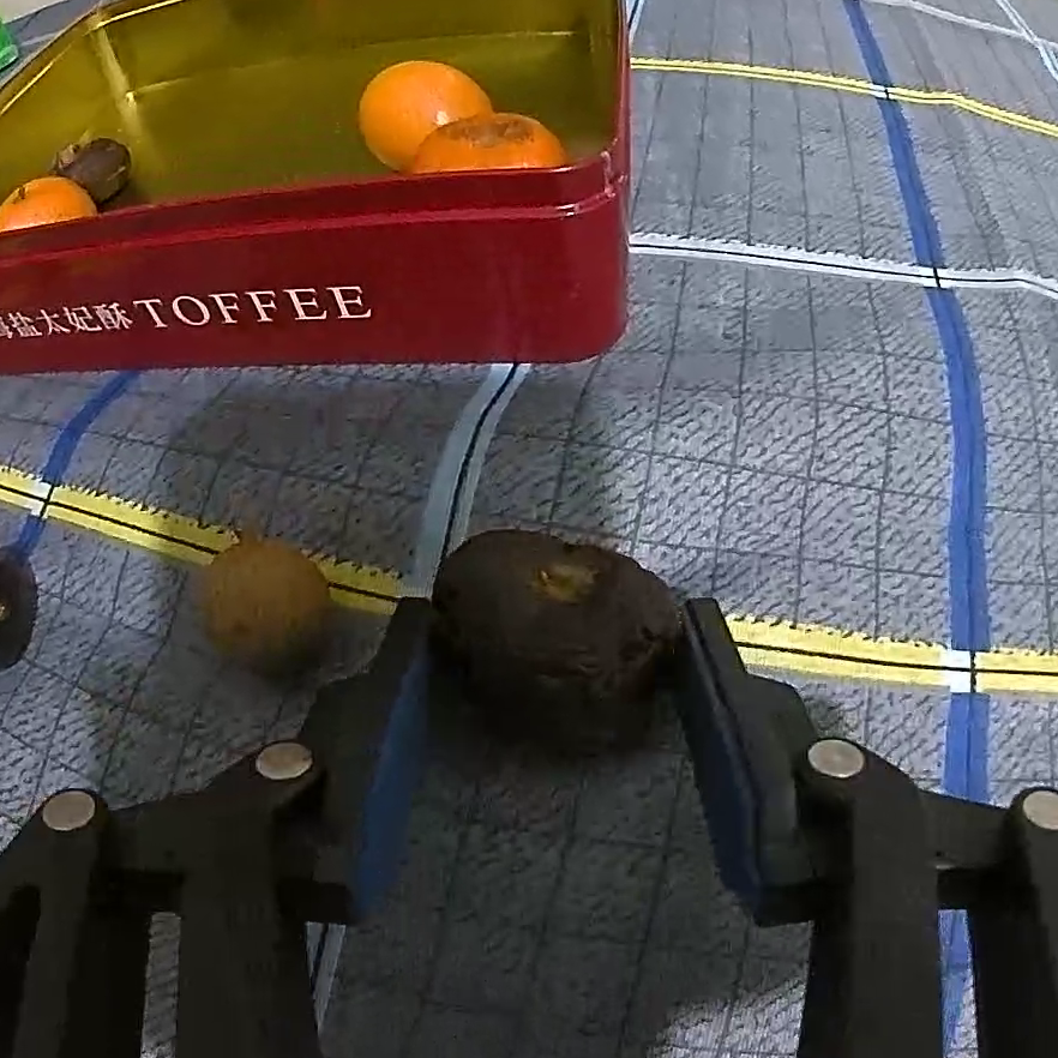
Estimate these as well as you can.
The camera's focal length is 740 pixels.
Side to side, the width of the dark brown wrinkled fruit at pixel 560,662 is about 37 millimeters.
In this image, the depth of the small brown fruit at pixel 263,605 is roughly 116 millimeters.
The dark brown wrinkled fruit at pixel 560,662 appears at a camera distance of 101 millimeters.
